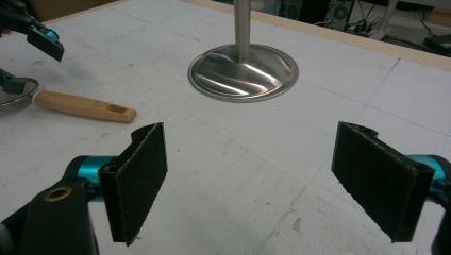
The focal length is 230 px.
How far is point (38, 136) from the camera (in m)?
0.242
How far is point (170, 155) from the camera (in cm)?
21.3
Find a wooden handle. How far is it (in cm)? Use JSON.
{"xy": [69, 103], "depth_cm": 25.3}
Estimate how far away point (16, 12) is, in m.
0.261
